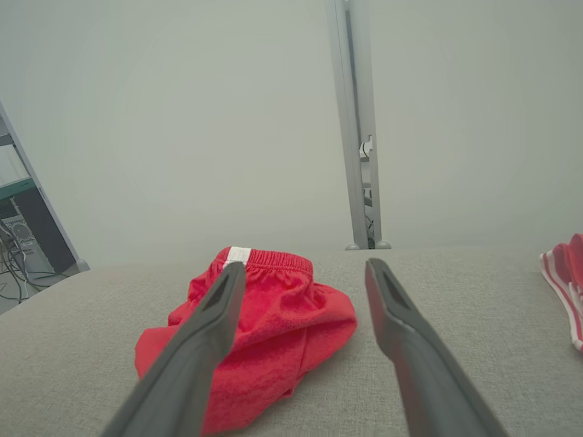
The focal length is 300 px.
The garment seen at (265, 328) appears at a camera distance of 19.9 cm.
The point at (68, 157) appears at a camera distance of 88.6 cm.
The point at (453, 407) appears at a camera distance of 5.5 cm.
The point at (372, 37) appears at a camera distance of 58.9 cm.
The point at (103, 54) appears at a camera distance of 74.3 cm.
